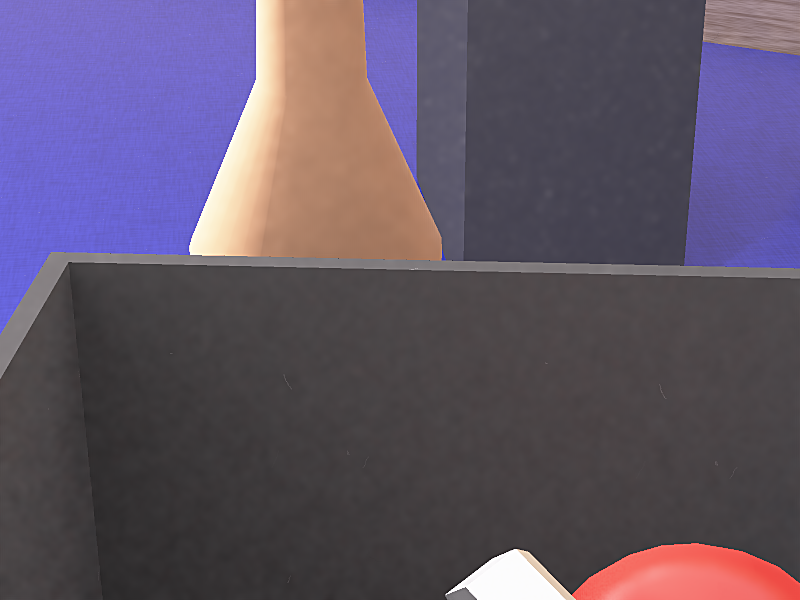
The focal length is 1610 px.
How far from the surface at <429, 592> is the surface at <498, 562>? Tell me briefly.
Around 137 mm, point to point.
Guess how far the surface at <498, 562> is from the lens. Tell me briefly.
Around 294 mm.
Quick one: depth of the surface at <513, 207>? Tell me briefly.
2262 mm from the camera.
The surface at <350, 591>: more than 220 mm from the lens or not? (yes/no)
yes
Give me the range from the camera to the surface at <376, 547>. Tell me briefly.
Roughly 422 mm.
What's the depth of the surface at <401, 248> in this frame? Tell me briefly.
Estimated at 461 mm.
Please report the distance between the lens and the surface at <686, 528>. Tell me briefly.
Roughly 414 mm.
